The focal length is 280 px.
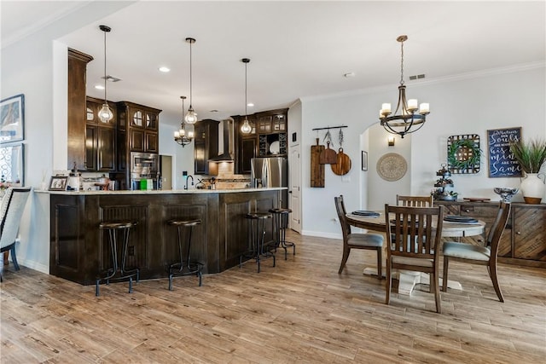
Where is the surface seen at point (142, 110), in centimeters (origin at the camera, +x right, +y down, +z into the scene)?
(-312, -171, 668)

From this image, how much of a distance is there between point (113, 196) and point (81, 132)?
1323 millimetres

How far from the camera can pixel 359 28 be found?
321 centimetres

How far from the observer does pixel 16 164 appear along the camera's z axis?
385 centimetres

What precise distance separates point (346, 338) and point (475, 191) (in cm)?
384

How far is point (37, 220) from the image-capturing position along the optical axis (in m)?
3.60

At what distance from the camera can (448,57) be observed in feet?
13.0

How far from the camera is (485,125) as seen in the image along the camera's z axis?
177 inches

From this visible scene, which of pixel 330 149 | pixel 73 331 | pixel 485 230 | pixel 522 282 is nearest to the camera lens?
pixel 73 331

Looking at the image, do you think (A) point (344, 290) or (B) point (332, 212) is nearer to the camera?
(A) point (344, 290)

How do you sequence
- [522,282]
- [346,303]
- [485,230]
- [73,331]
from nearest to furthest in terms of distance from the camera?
[73,331], [346,303], [522,282], [485,230]

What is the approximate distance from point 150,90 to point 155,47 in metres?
2.06

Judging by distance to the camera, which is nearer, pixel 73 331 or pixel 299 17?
pixel 73 331

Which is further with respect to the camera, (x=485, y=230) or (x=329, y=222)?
(x=329, y=222)

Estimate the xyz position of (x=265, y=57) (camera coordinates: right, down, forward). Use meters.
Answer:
(-0.10, -1.77, 3.98)

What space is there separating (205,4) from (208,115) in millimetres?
5047

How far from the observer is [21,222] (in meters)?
3.82

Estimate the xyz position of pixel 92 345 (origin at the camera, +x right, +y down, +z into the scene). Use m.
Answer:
(-1.27, 1.15, 1.98)

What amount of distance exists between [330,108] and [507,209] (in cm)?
372

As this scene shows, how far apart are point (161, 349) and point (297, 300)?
1.29 metres

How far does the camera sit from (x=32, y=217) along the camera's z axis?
366cm

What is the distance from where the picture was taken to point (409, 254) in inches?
102

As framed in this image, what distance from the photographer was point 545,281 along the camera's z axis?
328 cm
